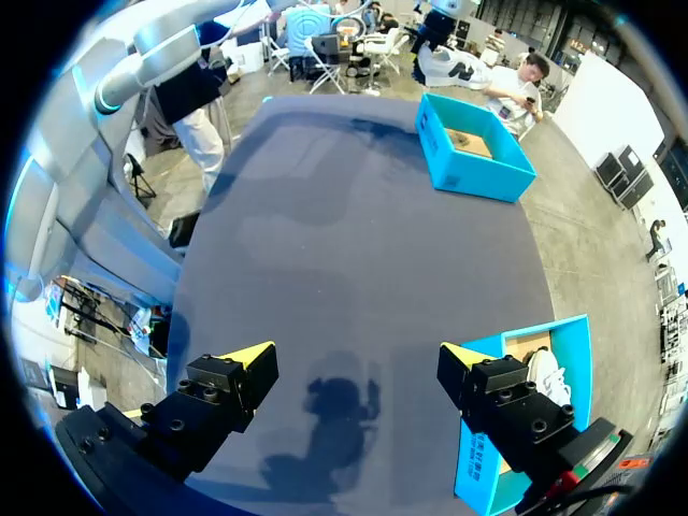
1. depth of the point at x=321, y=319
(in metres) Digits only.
0.419
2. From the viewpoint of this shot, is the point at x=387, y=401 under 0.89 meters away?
Yes.
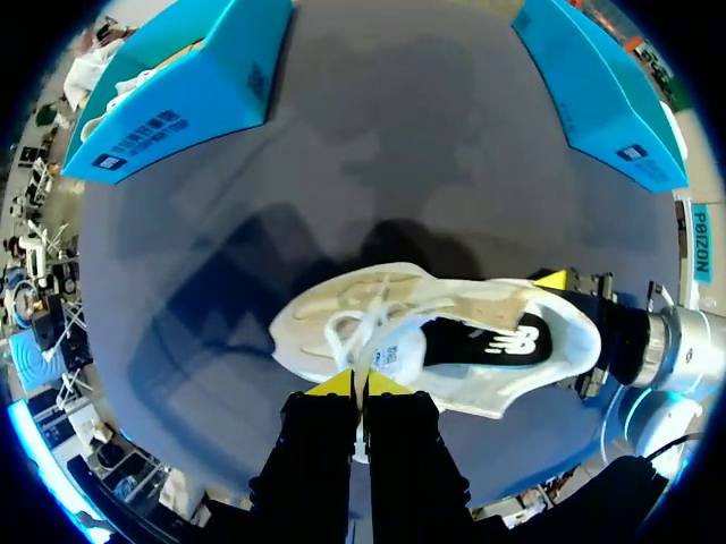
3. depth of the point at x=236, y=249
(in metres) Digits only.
0.238
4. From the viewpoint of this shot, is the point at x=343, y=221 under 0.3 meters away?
Yes.
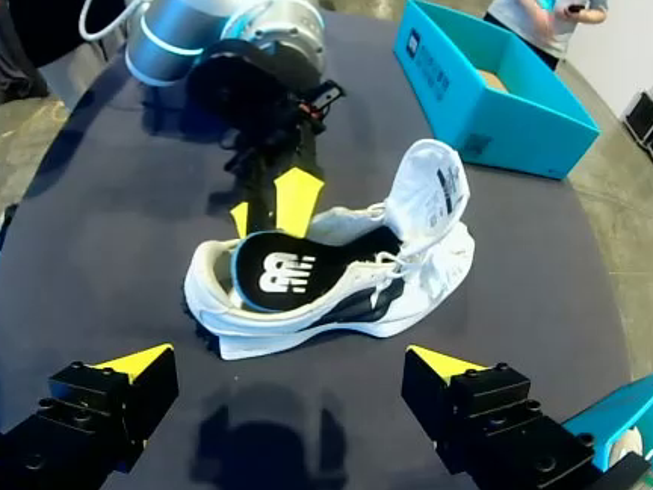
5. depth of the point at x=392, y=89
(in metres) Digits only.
0.531
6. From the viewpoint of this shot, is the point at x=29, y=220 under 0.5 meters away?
Yes.
